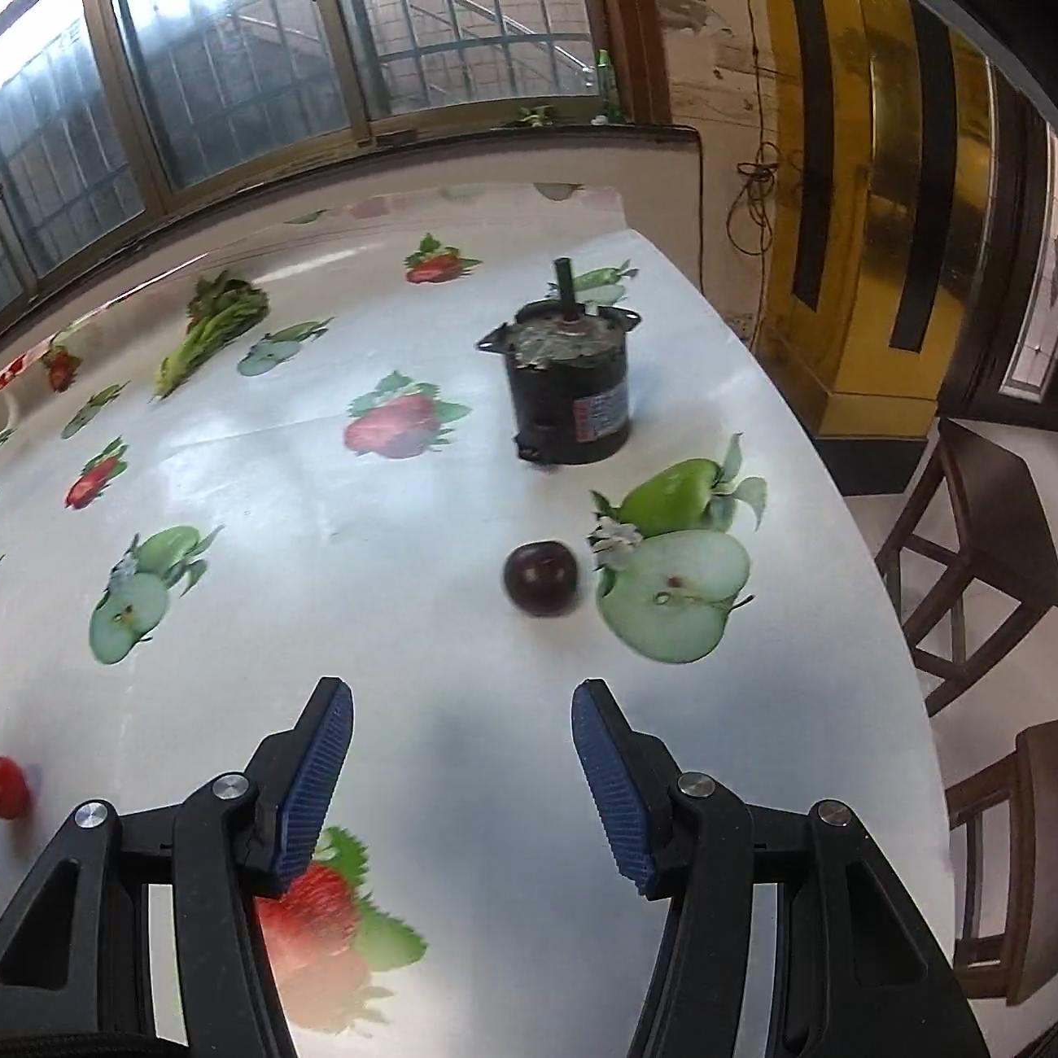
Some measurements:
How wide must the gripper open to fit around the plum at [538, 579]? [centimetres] 2.8 cm
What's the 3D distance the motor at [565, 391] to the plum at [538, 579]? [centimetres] 8.5 cm
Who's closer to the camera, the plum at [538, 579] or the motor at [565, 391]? The plum
